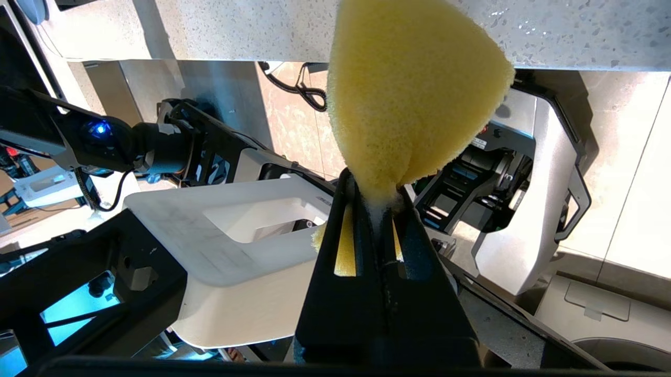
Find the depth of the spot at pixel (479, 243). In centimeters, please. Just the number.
125.5
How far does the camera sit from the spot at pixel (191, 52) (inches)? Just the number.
20.1
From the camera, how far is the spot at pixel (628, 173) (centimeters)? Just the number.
112.3
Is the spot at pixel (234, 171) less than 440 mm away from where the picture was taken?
no
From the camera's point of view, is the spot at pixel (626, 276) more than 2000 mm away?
no
